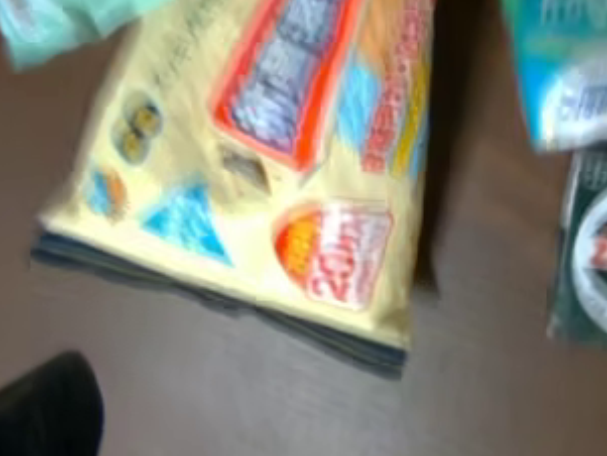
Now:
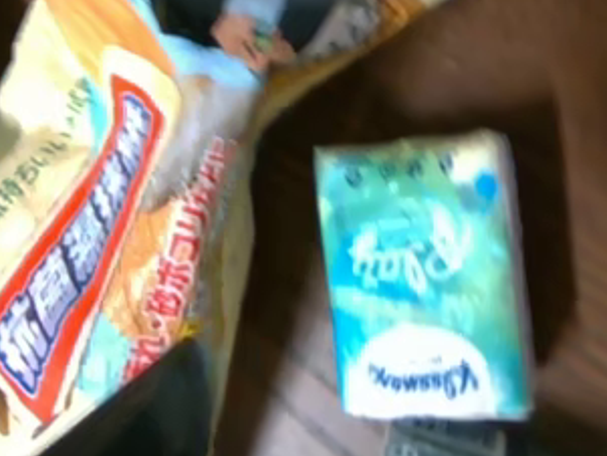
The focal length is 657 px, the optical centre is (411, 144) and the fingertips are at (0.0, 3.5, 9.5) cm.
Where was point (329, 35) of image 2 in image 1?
out of view
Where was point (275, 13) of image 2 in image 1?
out of view
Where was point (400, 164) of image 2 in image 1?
out of view
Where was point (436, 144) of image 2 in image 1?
out of view
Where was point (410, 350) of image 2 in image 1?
[596, 79]
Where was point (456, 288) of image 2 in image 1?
out of view
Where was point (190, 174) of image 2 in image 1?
out of view
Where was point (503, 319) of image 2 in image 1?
out of view
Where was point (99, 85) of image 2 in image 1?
out of view
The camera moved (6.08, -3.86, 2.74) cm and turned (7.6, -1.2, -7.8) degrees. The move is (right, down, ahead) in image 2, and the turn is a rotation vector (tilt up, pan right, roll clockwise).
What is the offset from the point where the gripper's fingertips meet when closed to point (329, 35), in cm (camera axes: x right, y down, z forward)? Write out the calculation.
Match in image 1: out of view, so can't triangulate
Depth ≈ 15.2 cm
Right of the camera = (x - centre x) × depth / focal length = (329 - 411) × 15.2 / 657 = -1.9 cm
Down from the camera = (y - centre y) × depth / focal length = (35 - 144) × 15.2 / 657 = -2.5 cm
From the fingertips = (right, down, depth) - fingertips = (-1.9, -2.5, 15.2) - (0.0, 3.5, 9.5) = (-1.9, -6.0, 5.7) cm
Between the fingers? no
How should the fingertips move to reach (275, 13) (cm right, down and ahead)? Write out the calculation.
Match in image 1: out of view, so can't triangulate
Depth ≈ 14.7 cm
Right of the camera = (x - centre x) × depth / focal length = (275 - 411) × 14.7 / 657 = -3.0 cm
Down from the camera = (y - centre y) × depth / focal length = (13 - 144) × 14.7 / 657 = -2.9 cm
From the fingertips = (right, down, depth) - fingertips = (-3.0, -2.9, 14.7) - (0.0, 3.5, 9.5) = (-3.0, -6.4, 5.2) cm
Between the fingers? no
